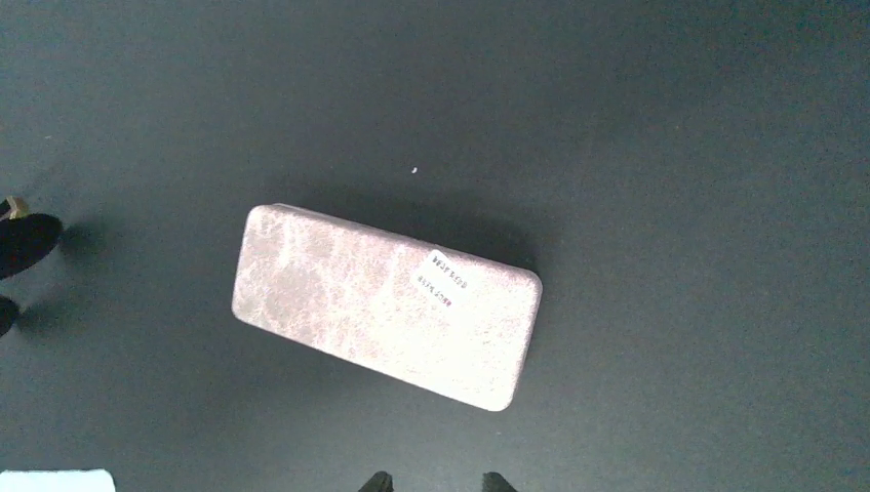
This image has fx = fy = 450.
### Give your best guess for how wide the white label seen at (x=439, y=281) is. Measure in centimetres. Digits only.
2.6

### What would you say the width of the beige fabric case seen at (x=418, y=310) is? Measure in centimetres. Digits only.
6.7

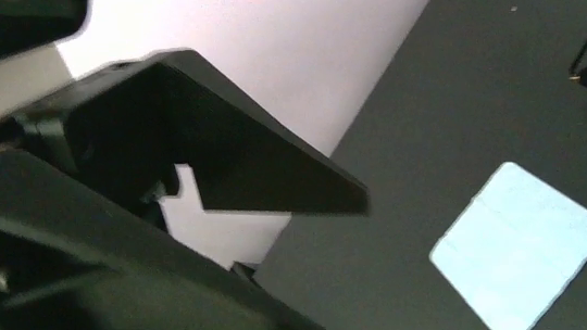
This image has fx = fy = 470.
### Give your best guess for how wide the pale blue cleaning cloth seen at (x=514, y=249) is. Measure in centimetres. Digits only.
12.9

